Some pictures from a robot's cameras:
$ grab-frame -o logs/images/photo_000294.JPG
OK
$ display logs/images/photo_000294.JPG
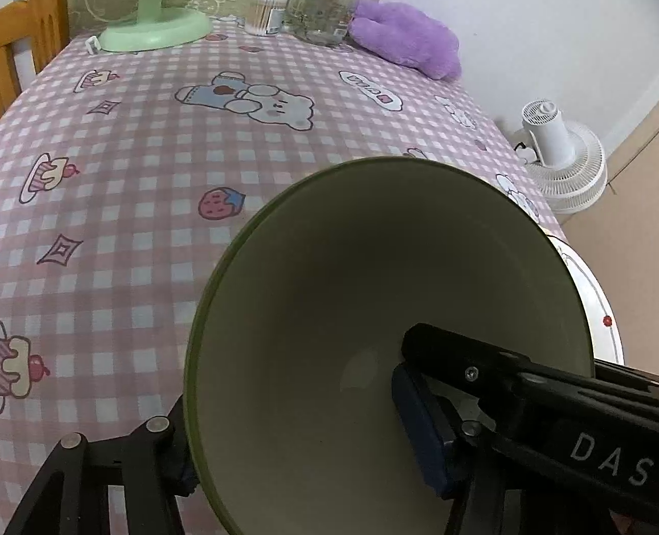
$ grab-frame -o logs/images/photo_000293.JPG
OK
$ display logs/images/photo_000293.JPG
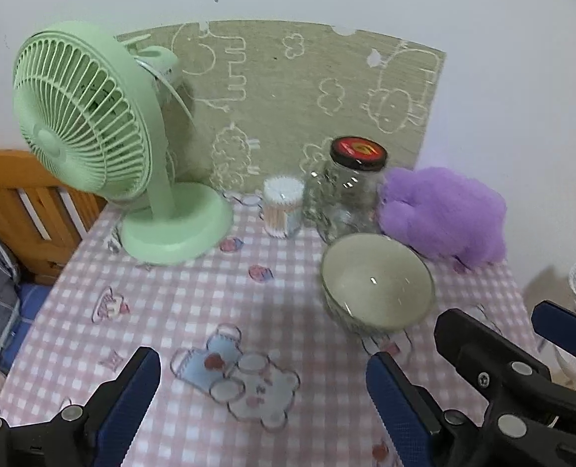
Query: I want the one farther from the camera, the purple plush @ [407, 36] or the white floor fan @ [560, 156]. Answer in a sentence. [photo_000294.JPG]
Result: Of the pair the purple plush @ [407, 36] and the white floor fan @ [560, 156], the one farther out is the white floor fan.
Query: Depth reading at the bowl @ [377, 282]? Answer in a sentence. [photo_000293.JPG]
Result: The distance from the camera to the bowl @ [377, 282] comes out to 343 mm.
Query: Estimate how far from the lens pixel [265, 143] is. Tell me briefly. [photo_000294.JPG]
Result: The camera is separated from pixel [265, 143] by 233 mm.
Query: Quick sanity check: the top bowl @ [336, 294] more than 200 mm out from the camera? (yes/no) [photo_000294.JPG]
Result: no
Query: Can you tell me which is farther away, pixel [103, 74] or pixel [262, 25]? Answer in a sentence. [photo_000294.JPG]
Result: Looking at pixel [103, 74] and pixel [262, 25], the one further back is pixel [262, 25].
